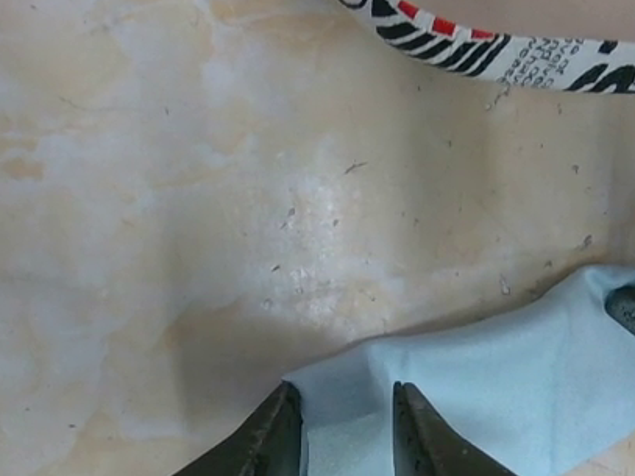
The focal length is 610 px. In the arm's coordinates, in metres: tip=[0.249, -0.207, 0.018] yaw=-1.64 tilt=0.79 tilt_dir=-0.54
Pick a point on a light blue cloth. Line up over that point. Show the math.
Light blue cloth: pixel (543, 383)
Spot straight below the gripper: (335, 392)
Error right in the picture: about 0.068 m
Error up in the picture: about -0.006 m
Picture right, in the arm's axes = (cos(yaw), sin(yaw)) = (cos(-1.64), sin(-1.64)) = (-0.069, -0.998)
Picture up, in the arm's axes = (-sin(yaw), cos(yaw)) = (0.998, -0.069)
Move = error right * picture right + error up * picture up = 0.068 * (-0.069, -0.998) + (-0.006) * (0.998, -0.069) = (-0.011, -0.067) m
Target = tip + move = (0.249, -0.207) + (-0.011, -0.067) = (0.238, -0.274) m
Length of the move = sqrt((-0.011)^2 + (-0.067)^2) = 0.068 m
Lined up before moving (within 0.02 m)? 0.068 >= 0.02, so no
